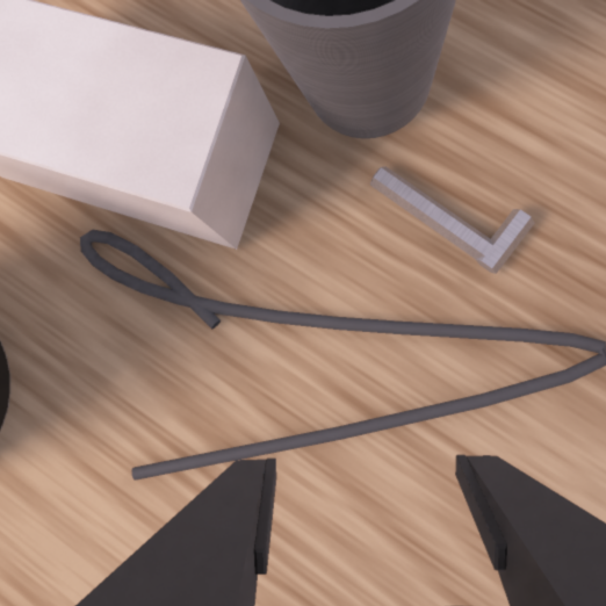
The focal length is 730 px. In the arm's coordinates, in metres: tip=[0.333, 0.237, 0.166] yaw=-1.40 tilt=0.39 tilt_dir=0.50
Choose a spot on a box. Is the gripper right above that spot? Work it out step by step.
Box: at (100, 114)
Spot straight below the gripper: (386, 438)
Error right in the image ≈ -0.083 m
Error up in the image ≈ 0.105 m
Image right, in the arm's axes = (cos(yaw), sin(yaw)) = (cos(-1.40), sin(-1.40)) = (0.170, -0.985)
Image up, in the arm's axes = (-sin(yaw), cos(yaw)) = (0.985, 0.170)
Move = error right × image right + error up × image up = -0.083 × (0.170, -0.985) + 0.105 × (0.985, 0.170) = (0.089, 0.100) m
Target = tip + move = (0.333, 0.237) + (0.089, 0.100) = (0.422, 0.337) m
Length of the move = √(0.089² + 0.100²) = 0.134 m
Lined up (within 0.02 m)? 0.134 ≥ 0.02, so no
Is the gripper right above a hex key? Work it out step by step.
Hex key: at (453, 224)
Spot straight below the gripper: (386, 438)
Error right in the image ≈ 0.026 m
Error up in the image ≈ 0.075 m
Image right, in the arm's axes = (cos(yaw), sin(yaw)) = (cos(-1.40), sin(-1.40)) = (0.170, -0.985)
Image up, in the arm's axes = (-sin(yaw), cos(yaw)) = (0.985, 0.170)
Move = error right × image right + error up × image up = 0.026 × (0.170, -0.985) + 0.075 × (0.985, 0.170) = (0.078, -0.013) m
Target = tip + move = (0.333, 0.237) + (0.078, -0.013) = (0.411, 0.224) m
Length of the move = √(0.078² + (-0.013)²) = 0.079 m
Lined up (within 0.02 m)? 0.079 ≥ 0.02, so no
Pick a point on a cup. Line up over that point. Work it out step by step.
Cup: at (358, 56)
Spot straight below the gripper: (386, 438)
Error right in the image ≈ -0.001 m
Error up in the image ≈ 0.103 m
Image right, in the arm's axes = (cos(yaw), sin(yaw)) = (cos(-1.40), sin(-1.40)) = (0.170, -0.985)
Image up, in the arm's axes = (-sin(yaw), cos(yaw)) = (0.985, 0.170)
Move = error right × image right + error up × image up = -0.001 × (0.170, -0.985) + 0.103 × (0.985, 0.170) = (0.101, 0.018) m
Target = tip + move = (0.333, 0.237) + (0.101, 0.018) = (0.434, 0.255) m
Length of the move = √(0.101² + 0.018²) = 0.103 m
Already lined up (within 0.02 m)? 0.103 ≥ 0.02, so no
